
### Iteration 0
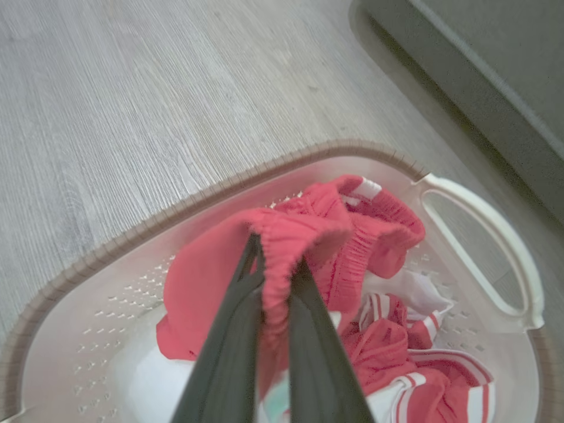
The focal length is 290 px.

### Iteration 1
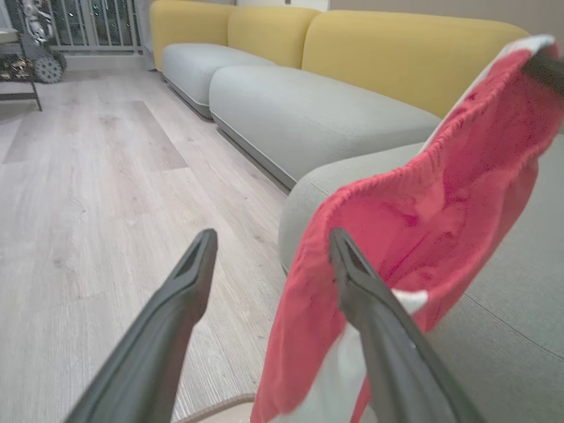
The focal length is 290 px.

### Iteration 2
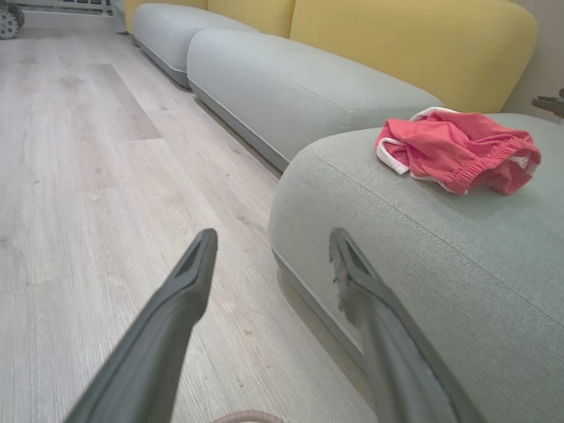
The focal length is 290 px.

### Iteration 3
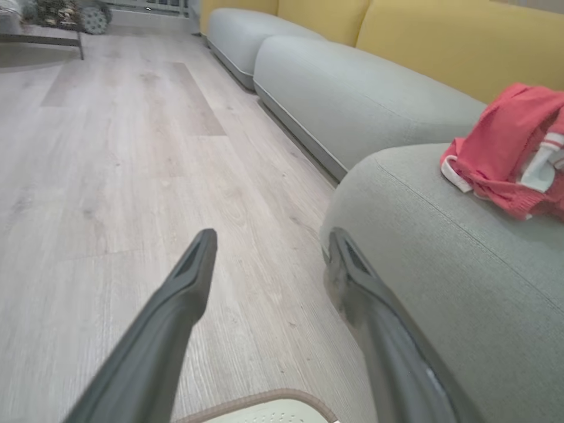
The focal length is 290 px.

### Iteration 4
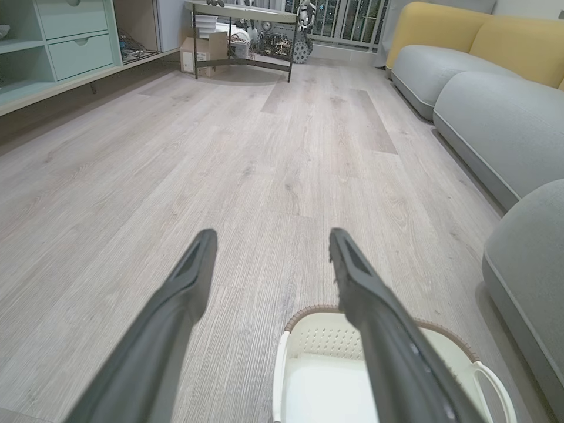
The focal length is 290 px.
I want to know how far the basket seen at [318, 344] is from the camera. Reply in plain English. The z-distance from the camera to the basket seen at [318, 344] is 502 mm.
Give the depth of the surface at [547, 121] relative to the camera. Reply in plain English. The camera sees the surface at [547, 121] at a depth of 906 mm.
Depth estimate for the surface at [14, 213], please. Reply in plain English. In this image, the depth of the surface at [14, 213] is roughly 795 mm.
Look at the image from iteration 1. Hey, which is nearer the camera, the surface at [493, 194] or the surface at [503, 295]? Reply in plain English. The nearer to the camera, of the surface at [493, 194] and the surface at [503, 295], is the surface at [493, 194].
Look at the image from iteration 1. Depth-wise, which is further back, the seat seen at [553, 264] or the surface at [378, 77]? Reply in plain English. Of the pair the seat seen at [553, 264] and the surface at [378, 77], the one farther out is the surface at [378, 77].
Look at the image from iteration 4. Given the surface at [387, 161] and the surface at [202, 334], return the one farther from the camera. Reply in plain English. Comparing the surface at [387, 161] with the surface at [202, 334], the object at greater depth is the surface at [387, 161].
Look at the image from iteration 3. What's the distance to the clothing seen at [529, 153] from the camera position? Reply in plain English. The clothing seen at [529, 153] sits 357 mm from the camera.
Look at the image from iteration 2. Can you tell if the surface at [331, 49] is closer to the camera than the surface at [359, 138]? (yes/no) no
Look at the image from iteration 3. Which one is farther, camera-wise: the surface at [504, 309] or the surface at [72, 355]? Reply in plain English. Of the surface at [504, 309] and the surface at [72, 355], the more remote from the camera is the surface at [72, 355].
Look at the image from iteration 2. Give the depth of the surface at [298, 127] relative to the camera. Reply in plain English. The surface at [298, 127] sits 865 mm from the camera.
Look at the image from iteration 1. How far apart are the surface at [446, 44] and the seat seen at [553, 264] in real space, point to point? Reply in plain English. The actual distance between the surface at [446, 44] and the seat seen at [553, 264] is close to 997 mm.
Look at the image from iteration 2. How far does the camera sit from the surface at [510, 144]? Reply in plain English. The distance from the camera to the surface at [510, 144] is 363 mm.
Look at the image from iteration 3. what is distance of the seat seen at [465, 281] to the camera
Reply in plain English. From where the picture was taken, the seat seen at [465, 281] is about 374 mm away.
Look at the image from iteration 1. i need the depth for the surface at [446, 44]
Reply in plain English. Measured from the camera, the surface at [446, 44] is 1046 mm away.
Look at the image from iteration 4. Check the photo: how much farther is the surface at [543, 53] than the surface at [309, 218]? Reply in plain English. The depth of the surface at [543, 53] exceeds that of the surface at [309, 218] by 714 mm.
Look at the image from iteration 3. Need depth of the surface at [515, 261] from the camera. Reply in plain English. Looking through the camera, the surface at [515, 261] is about 351 mm away.
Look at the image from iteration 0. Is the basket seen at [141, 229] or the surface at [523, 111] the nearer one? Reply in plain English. In the comparison between the basket seen at [141, 229] and the surface at [523, 111], the closer to the camera is the basket seen at [141, 229].
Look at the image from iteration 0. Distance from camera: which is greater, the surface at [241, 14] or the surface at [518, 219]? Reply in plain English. Seen from the camera, of the surface at [241, 14] and the surface at [518, 219] the further one is the surface at [241, 14].
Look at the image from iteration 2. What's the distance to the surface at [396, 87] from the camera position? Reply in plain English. In camera coordinates, the surface at [396, 87] has a depth of 960 mm.
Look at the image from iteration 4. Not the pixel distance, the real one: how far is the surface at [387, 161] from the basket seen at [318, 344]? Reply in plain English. Going straight from the surface at [387, 161] to the basket seen at [318, 344] covers 1030 mm.
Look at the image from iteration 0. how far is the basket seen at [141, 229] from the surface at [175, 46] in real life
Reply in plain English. distance from the surface at [175, 46] to the basket seen at [141, 229] is roughly 359 mm
